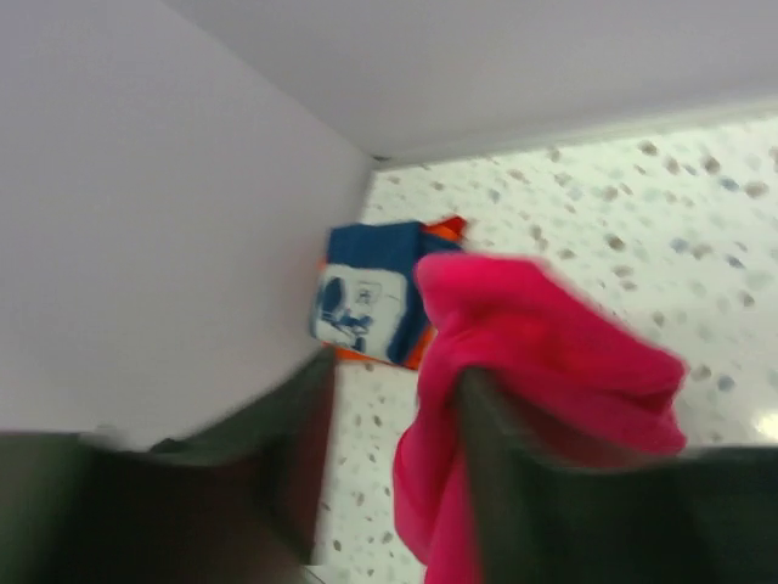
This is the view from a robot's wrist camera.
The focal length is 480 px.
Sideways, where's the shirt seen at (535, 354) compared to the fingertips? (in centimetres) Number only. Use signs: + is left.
-4.2
